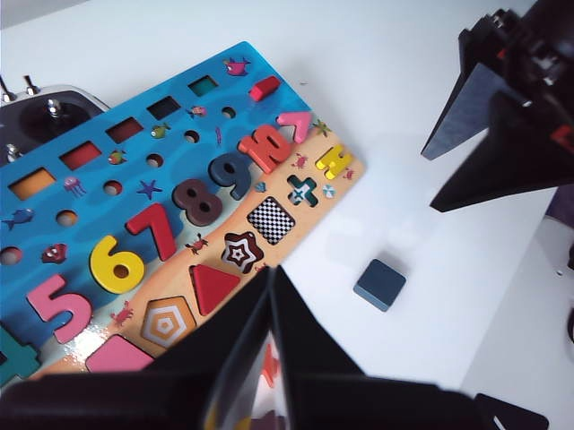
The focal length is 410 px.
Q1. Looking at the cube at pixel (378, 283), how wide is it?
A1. 0.033 m

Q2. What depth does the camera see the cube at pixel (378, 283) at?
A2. 0.339 m

